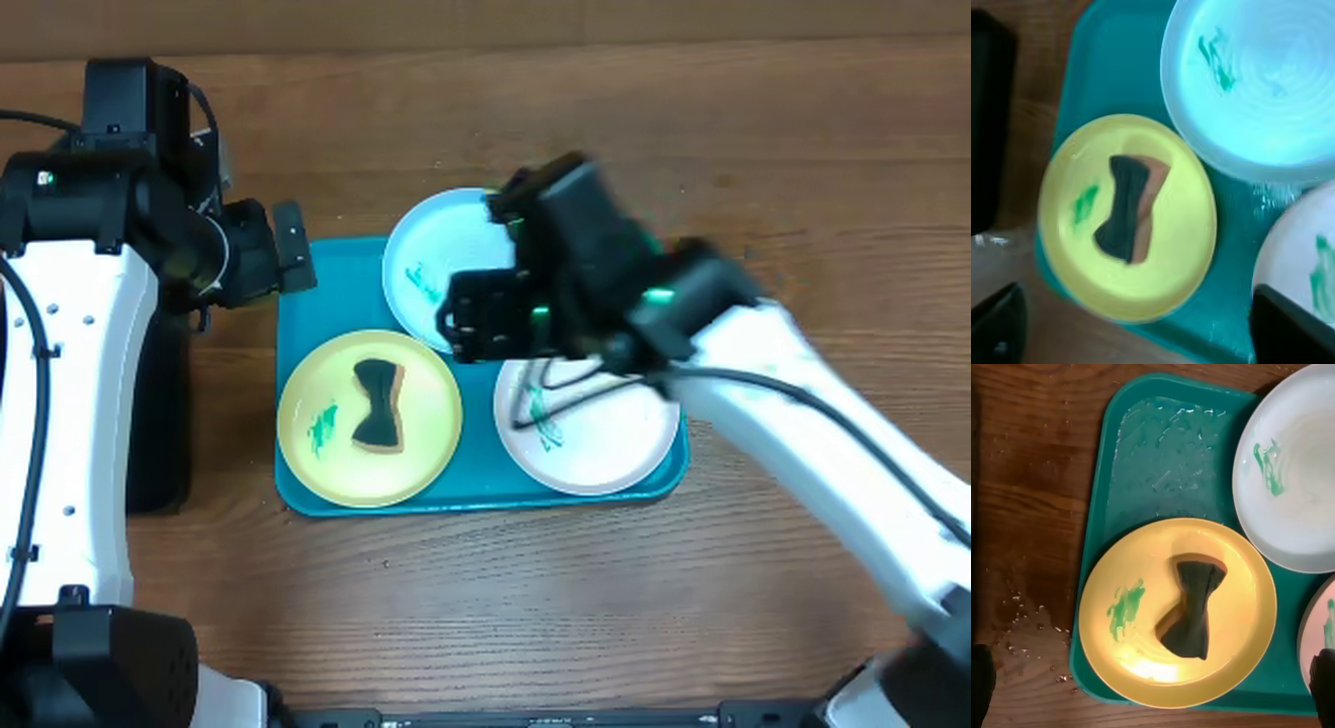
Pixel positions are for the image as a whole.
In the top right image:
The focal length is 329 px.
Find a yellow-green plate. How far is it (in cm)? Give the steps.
Position in the image: (1180, 238)
Endpoints: (1126, 114), (1126, 322)
Size in the image = 322 − 114 = 208 px
Physical size ≈ 19.2 cm
Distance = focal length × physical size / size in the image = 329 × 19.2 / 208 = 30.4 cm
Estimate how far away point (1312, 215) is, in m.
0.240
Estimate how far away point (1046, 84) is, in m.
0.375
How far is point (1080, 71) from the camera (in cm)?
34.7
